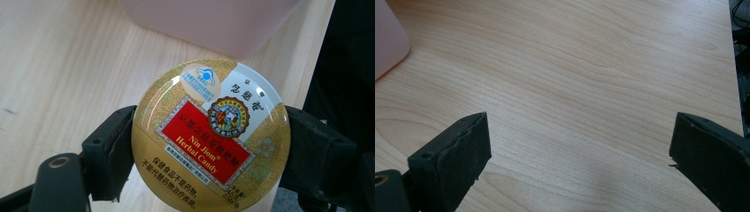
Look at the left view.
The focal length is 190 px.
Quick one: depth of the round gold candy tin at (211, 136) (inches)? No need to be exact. 3in.
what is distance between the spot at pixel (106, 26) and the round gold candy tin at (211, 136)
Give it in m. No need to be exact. 0.20m.
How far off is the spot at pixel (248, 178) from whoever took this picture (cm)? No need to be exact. 8cm.
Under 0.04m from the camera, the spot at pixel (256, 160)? No.
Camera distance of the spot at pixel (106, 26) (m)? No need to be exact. 0.21m.
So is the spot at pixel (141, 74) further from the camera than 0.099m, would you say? Yes.
